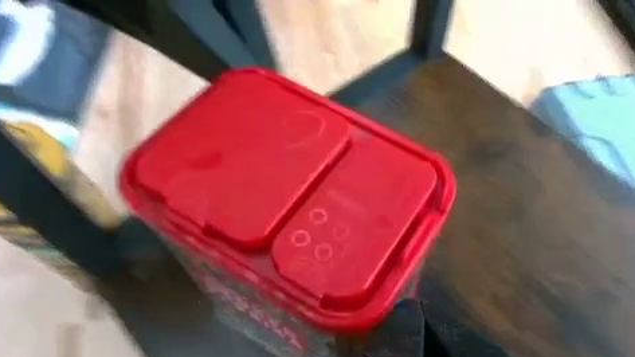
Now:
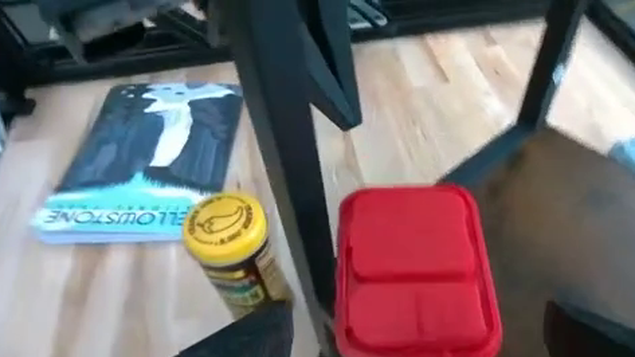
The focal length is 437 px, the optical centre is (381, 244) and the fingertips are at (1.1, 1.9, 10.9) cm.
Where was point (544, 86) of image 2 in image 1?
[432, 0]
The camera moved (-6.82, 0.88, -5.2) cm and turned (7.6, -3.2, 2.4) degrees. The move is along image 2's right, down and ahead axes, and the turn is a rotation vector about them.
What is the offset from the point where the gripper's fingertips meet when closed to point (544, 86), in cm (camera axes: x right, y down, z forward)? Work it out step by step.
In image 1: (432, 0)
Lens distortion: small
Corrected for the turn = (432, 0) rotated by (-7.6, 3.2, -2.4) degrees = (444, 68)
Disparity in x = 444 - 544 = -100 px
Pixels from centre = 444 - 381 = 63 px
Depth = (focal length * move right - pixels from centre * move ahead) / disparity = (437 * (-6.82) - 63 * (-5.2)) / (-100) = (-2980.34 - (-327.6)) / (-100) = -2652.74 / (-100) = 26.5 cm
Right of the camera = (x - centre x) * depth / focal length = (544 - 381) * 26.5 / 437 = 9.9 cm
Down from the camera = (y - centre y) * depth / focal length = (86 - 244) * 26.5 / 437 = -9.6 cm
From the fingertips = (right, down, depth) - fingertips = (9.9, -9.6, 26.5) - (1.1, 1.9, 10.9) = (8.8, -11.5, 15.6) cm
Between the fingers? no
